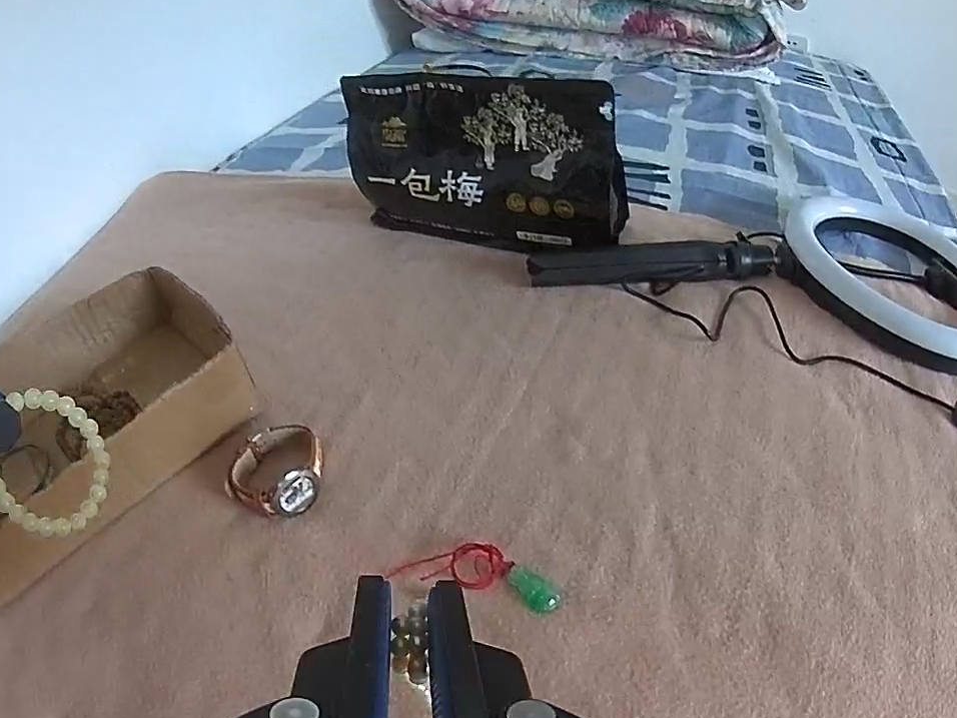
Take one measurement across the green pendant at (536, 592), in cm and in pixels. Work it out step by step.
Actual size ≈ 3.2 cm
Edges: (508, 571), (558, 609)
Size in the image = √((558 − 508)² + (609 − 571)²) = 63 px
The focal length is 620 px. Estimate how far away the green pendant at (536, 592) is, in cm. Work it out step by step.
Distance from the camera = focal length × actual size / size in the image = 620 × 3.2 / 63 = 31.5 cm
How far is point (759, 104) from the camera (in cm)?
73.6
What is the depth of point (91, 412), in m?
0.426
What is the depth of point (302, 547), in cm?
33.8
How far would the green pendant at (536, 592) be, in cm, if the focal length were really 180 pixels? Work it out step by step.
Distance from the camera = focal length × actual size / size in the image = 180 × 3.2 / 63 = 9.1 cm
